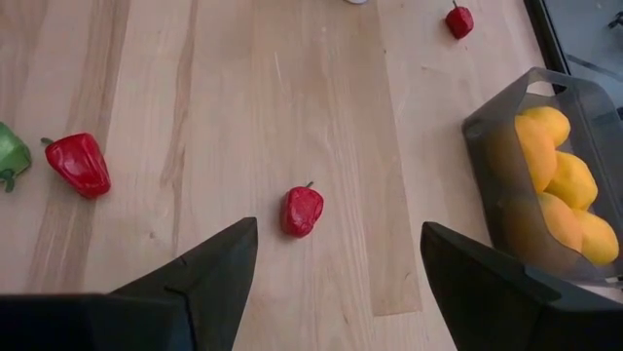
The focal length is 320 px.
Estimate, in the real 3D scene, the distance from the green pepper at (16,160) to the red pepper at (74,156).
2.9 centimetres.
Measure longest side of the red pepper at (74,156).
3.7 centimetres.
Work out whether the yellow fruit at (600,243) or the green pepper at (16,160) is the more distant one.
The yellow fruit.
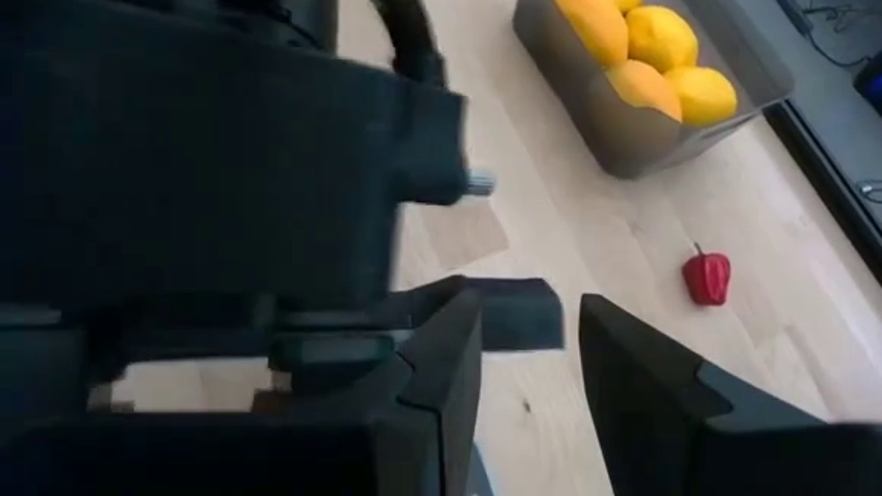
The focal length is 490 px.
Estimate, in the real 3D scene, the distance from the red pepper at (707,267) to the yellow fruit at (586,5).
21.0 centimetres.
